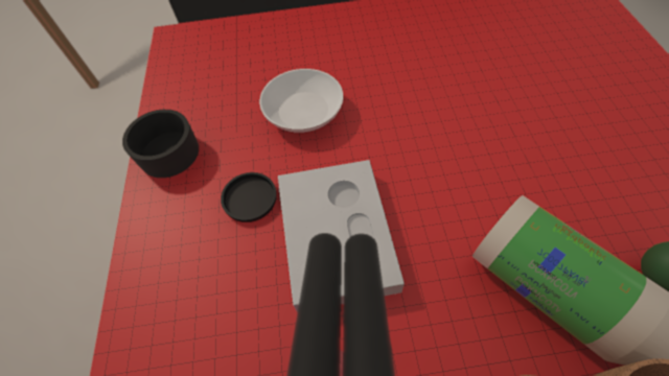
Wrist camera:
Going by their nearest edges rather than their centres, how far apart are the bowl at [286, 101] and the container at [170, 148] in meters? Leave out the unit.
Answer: 0.08
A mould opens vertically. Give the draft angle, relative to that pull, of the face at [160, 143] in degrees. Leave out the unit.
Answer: 90
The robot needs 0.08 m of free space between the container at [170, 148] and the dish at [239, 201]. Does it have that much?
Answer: no
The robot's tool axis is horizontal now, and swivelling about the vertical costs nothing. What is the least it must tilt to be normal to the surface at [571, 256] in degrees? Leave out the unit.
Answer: 82
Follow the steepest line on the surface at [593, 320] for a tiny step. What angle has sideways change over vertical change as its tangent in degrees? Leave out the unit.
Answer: 33
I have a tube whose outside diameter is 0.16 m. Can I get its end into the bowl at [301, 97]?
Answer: no
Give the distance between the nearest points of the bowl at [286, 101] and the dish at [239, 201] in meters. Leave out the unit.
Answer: 0.05
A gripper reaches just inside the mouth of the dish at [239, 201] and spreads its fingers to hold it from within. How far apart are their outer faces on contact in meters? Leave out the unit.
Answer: 0.05
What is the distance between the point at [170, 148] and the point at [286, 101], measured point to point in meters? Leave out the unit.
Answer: 0.14
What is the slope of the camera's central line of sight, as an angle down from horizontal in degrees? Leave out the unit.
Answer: 58
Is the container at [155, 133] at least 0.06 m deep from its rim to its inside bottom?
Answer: no
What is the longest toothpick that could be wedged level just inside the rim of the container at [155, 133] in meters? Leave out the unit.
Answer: 0.06
